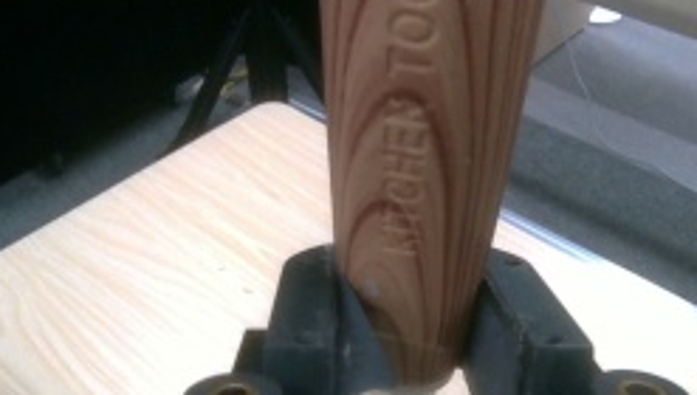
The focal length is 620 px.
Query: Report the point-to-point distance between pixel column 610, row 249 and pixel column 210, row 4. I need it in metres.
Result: It comes to 1.16 meters.
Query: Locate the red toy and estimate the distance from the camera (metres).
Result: I can't answer that: there isn't a red toy in the photo.
